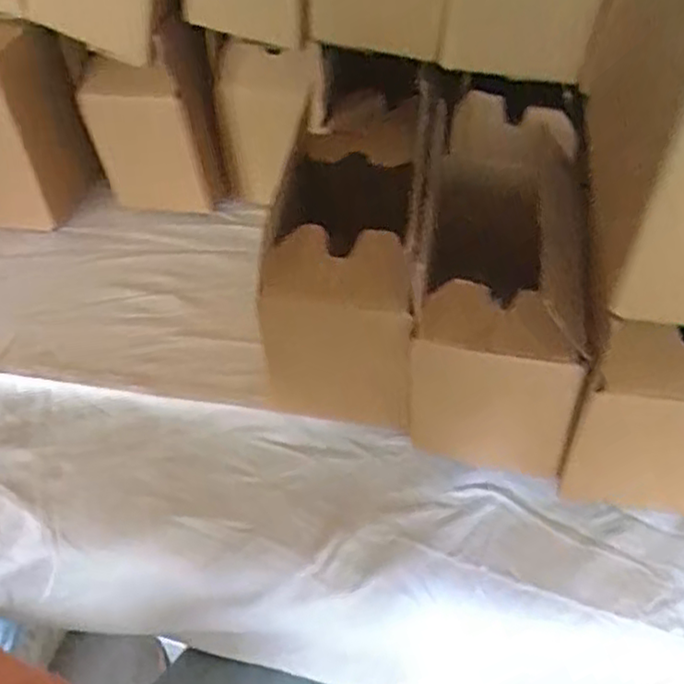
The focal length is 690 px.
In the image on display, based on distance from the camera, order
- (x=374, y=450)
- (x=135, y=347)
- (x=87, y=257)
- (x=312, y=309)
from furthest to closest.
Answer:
(x=87, y=257) > (x=135, y=347) > (x=374, y=450) > (x=312, y=309)

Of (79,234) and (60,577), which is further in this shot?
(79,234)

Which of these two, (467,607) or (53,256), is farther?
(53,256)

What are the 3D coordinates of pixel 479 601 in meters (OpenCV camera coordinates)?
(0.084, 0.158, 0.421)

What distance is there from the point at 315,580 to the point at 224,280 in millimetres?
260

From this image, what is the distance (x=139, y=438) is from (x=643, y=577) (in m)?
0.34

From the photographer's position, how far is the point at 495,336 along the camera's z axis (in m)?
0.38

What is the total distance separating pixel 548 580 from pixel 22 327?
0.42 meters

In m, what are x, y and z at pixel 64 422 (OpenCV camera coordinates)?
(-0.197, 0.057, 0.489)

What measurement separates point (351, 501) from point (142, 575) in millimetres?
141

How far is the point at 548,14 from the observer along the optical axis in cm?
51.4

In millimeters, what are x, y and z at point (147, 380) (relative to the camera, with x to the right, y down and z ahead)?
(-142, 28, 507)

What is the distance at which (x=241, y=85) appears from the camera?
0.59m

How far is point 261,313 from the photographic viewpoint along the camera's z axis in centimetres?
42.0

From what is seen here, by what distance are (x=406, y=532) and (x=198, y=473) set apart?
143 mm

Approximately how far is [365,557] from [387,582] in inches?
0.79

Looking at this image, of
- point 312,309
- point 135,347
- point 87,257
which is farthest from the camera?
point 87,257

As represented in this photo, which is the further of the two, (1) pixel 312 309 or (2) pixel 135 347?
(2) pixel 135 347

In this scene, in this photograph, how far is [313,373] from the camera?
0.46m

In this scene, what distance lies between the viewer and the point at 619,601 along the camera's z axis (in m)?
0.42

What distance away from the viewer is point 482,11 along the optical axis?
1.639ft

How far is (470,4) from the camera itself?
19.33 inches

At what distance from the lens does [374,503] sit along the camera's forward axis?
1.468 feet
